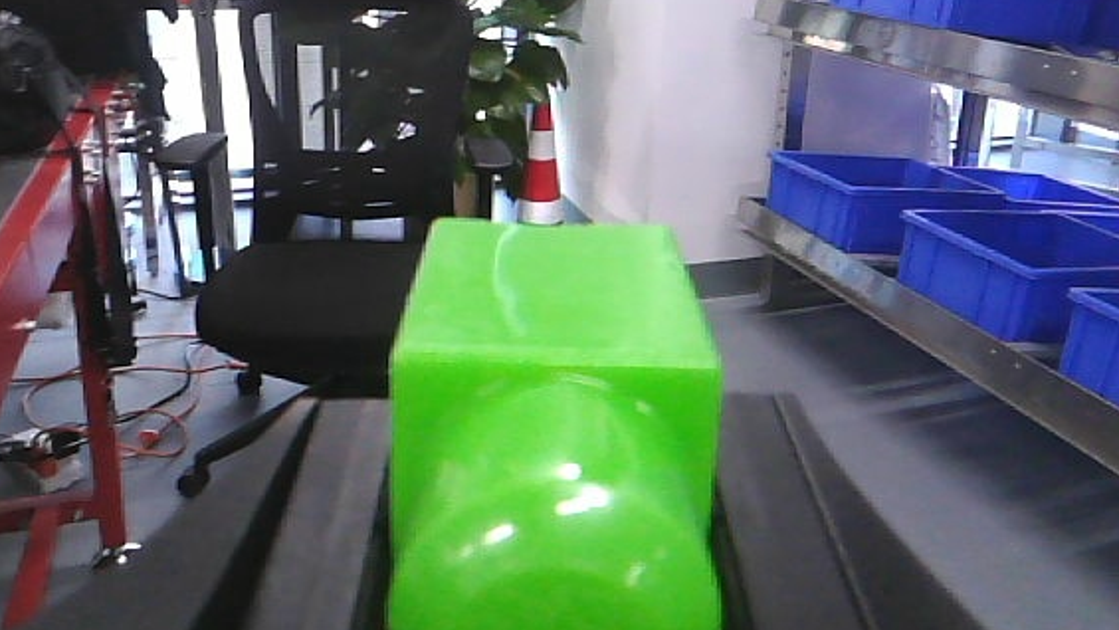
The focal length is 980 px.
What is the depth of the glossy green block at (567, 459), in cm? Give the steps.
Actual size: about 2.9 cm
Endpoints: (391, 459), (715, 459)
Size in pixels = 715 - 391 = 324 px
Depth = focal length * actual size / size in pixels = 980 * 2.9 / 324 = 8.8 cm
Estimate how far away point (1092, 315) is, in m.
1.704
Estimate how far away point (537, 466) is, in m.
0.081
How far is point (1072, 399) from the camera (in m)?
1.735
